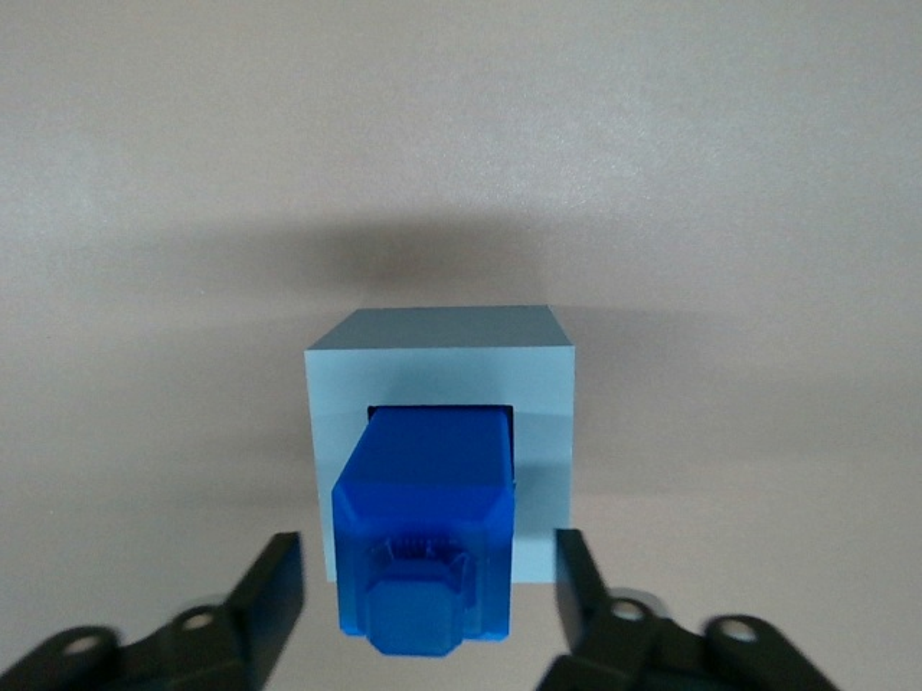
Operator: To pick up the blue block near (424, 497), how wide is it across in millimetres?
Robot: 44 mm
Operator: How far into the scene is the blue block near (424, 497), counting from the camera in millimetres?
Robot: 139 mm
